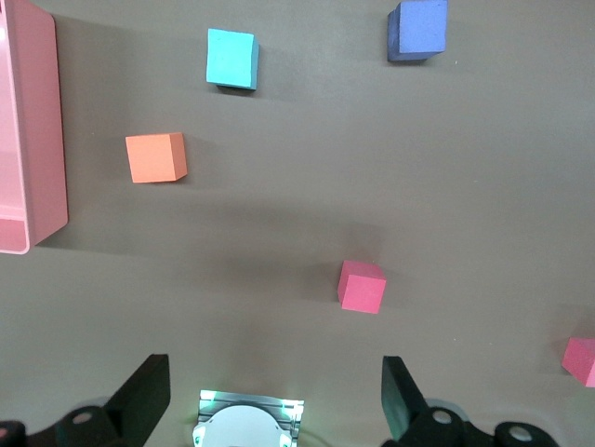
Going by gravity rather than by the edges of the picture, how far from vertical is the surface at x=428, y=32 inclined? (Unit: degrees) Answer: 86°
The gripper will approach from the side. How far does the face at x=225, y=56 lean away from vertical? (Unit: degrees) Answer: 88°
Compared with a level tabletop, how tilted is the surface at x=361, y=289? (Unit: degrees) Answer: 1°
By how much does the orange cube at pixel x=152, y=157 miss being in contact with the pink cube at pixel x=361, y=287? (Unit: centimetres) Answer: 27 cm
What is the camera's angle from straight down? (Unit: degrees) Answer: 16°
